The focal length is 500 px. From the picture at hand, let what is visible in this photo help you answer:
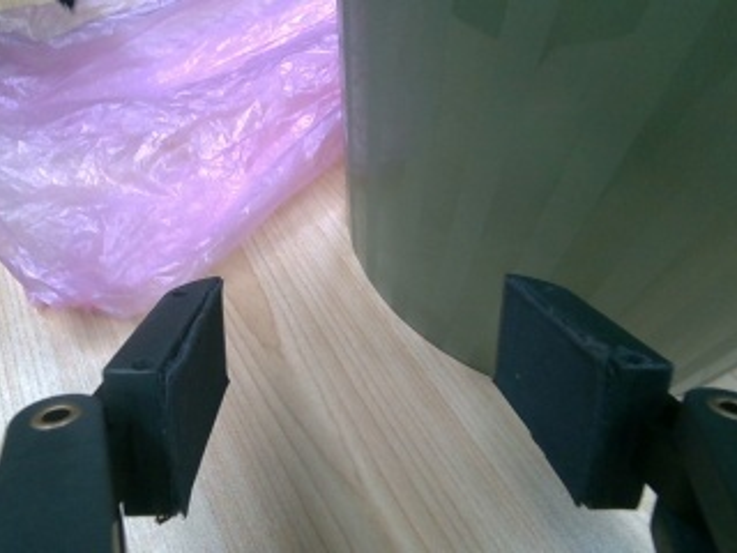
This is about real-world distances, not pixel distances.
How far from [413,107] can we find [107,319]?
126mm

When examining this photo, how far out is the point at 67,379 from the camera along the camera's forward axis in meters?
0.152

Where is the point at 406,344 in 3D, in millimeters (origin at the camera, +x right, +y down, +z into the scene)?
(12, 23, 172)

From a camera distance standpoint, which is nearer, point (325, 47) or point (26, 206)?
point (26, 206)

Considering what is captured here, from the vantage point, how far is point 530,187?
0.349ft

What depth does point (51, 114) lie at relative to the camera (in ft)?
0.745

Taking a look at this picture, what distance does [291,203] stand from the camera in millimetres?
211

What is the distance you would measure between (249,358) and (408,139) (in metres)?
0.088

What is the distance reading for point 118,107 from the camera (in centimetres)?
23.3

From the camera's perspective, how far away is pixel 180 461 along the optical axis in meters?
0.071

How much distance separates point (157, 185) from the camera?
204mm

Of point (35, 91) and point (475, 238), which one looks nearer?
point (475, 238)

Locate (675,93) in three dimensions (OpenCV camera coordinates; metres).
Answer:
(0.047, -0.028, 0.081)

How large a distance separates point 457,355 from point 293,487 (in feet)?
0.217

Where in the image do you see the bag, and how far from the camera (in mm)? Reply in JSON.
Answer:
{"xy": [134, 139], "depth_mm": 219}

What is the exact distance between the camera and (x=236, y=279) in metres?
0.183

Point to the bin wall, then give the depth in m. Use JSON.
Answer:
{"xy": [581, 150], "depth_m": 0.095}

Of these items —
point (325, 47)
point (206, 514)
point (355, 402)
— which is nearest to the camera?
point (206, 514)

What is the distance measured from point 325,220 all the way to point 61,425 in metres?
0.153
